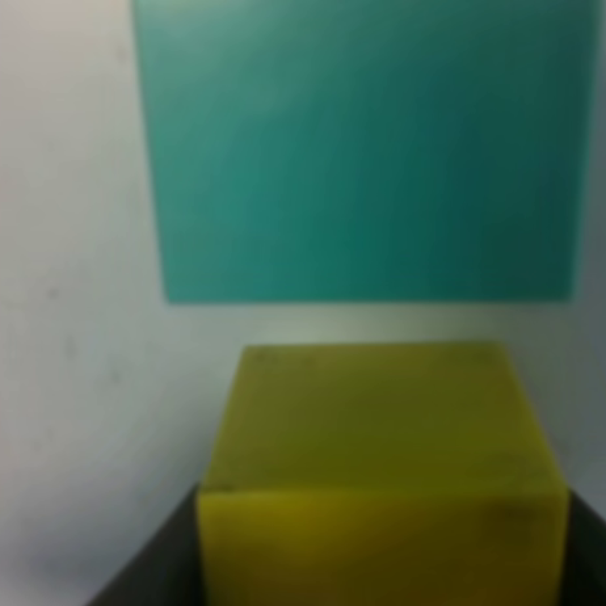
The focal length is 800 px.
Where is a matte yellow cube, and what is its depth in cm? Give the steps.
Pixel: (383, 487)
Opposite edges: (202, 485), (565, 485)
Size in pixels = 565 − 202 = 363 px
Physical size ≈ 4.3 cm
Depth = focal length × physical size ÷ size in pixels = 800 × 4.3 ÷ 363 = 9.5 cm
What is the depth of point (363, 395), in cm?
11.0
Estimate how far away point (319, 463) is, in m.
0.097
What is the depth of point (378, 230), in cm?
11.4
